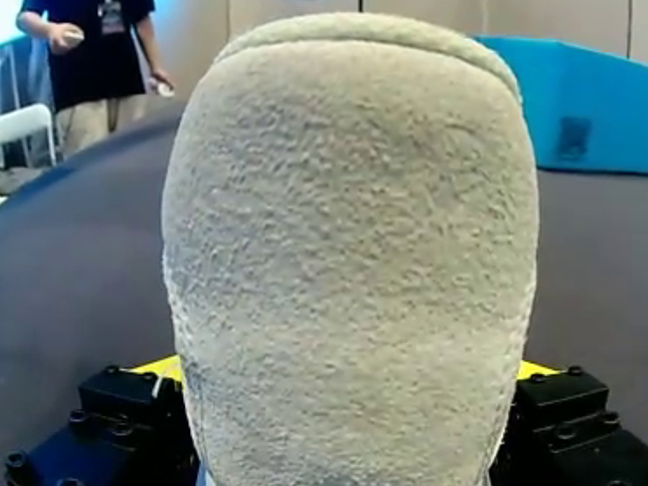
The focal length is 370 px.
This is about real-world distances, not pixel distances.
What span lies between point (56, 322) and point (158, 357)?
0.077m

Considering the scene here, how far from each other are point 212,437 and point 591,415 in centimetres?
8.3

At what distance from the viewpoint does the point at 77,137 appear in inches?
41.36

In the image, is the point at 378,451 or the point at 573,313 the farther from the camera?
the point at 573,313

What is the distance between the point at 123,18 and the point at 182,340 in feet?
4.683

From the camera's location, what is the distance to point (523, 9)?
1.331 meters

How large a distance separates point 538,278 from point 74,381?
0.819 feet

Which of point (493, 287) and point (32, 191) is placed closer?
point (493, 287)

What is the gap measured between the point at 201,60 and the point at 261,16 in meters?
0.410

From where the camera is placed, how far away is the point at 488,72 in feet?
0.179

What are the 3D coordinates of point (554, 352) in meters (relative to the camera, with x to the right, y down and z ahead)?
(0.104, 0.052, 0.140)

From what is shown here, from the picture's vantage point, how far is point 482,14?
139.4cm

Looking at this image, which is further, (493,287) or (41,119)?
(41,119)

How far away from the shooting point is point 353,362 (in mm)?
55

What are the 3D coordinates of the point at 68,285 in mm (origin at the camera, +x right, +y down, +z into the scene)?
(-164, 30, 194)

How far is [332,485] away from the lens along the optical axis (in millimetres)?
55

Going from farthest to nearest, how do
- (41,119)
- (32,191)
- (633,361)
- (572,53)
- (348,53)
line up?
(41,119) → (32,191) → (572,53) → (633,361) → (348,53)

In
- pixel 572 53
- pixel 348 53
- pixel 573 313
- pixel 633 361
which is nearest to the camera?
pixel 348 53

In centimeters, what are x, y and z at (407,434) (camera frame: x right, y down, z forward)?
(1.4, 3.2, 5.5)

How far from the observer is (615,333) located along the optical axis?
0.464ft

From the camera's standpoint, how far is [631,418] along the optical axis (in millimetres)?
99

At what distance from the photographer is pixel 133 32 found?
1.084 m

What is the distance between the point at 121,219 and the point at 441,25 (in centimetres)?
167.9
